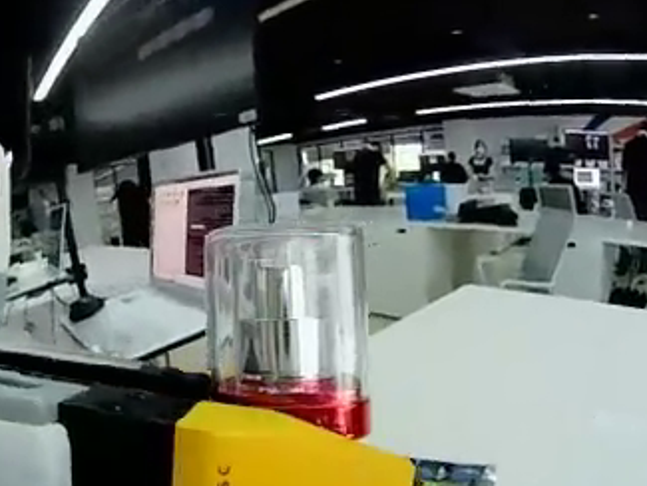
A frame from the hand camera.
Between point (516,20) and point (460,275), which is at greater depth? point (516,20)
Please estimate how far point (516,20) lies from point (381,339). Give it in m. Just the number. 4.08
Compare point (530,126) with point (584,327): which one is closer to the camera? point (584,327)
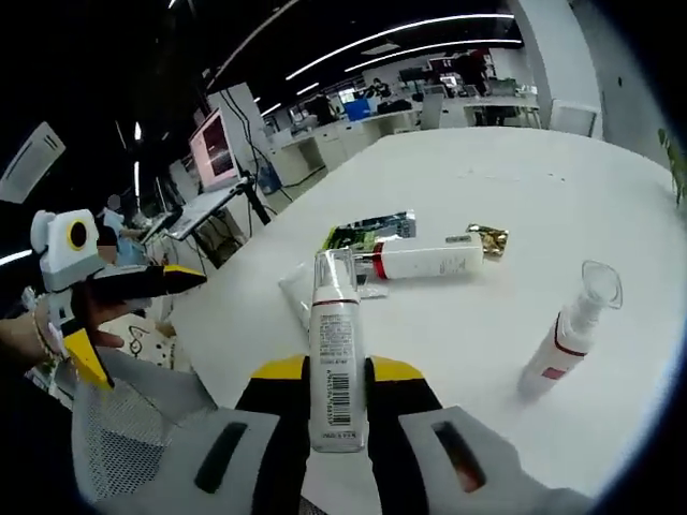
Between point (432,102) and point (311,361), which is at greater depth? point (432,102)
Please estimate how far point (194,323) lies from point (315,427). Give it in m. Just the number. 0.40
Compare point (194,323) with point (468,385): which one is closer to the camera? point (468,385)
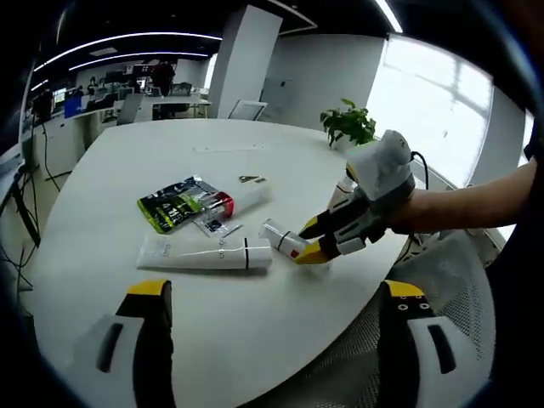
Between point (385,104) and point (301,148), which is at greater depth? point (385,104)
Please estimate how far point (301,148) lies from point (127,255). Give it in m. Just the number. 0.82
